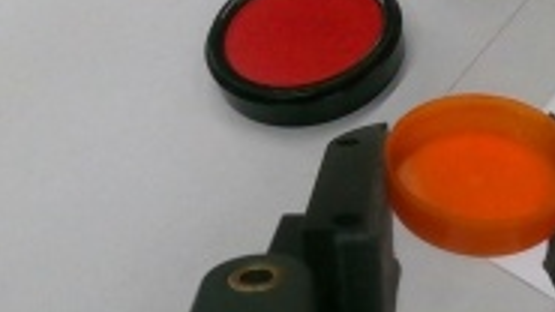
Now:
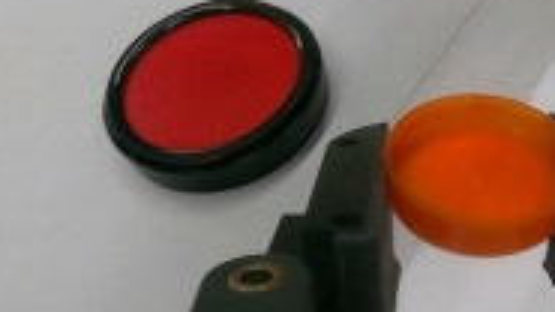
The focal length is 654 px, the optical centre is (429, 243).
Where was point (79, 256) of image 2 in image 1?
[178, 174]
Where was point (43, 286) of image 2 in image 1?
[146, 197]
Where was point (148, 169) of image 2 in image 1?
[242, 101]
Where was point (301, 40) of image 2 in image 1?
[385, 3]
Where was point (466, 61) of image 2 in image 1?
[528, 29]
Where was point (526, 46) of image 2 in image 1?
out of view
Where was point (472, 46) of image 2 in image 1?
[534, 17]
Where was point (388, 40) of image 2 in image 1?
[458, 8]
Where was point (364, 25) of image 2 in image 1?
out of view
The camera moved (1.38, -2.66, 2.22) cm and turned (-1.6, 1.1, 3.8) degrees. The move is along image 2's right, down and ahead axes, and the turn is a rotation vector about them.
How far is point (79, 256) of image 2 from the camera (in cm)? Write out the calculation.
Same point in image 1: (178, 174)
Lens distortion: small
Corrected for the turn = (178, 174) rotated by (1.6, -1.1, -3.8) degrees = (158, 172)
Shift in y = 172 - 256 = -84 px
Pixels from centre = 172 - 243 = -71 px
Depth = (focal length * move down - pixels from centre * move ahead) / shift = (654 * (-2.66) - (-71) * 2.22) / (-84) = (-1739.64 - (-157.62)) / (-84) = -1582.02 / (-84) = 18.8 cm
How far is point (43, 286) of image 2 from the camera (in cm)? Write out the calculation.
Same point in image 1: (146, 197)
Lens distortion: small
Corrected for the turn = (146, 197) rotated by (1.6, -1.1, -3.8) degrees = (127, 198)
Shift in y = 198 - 286 = -88 px
Pixels from centre = 198 - 243 = -45 px
Depth = (focal length * move down - pixels from centre * move ahead) / shift = (654 * (-2.66) - (-45) * 2.22) / (-88) = (-1739.64 - (-99.9)) / (-88) = -1639.74 / (-88) = 18.6 cm
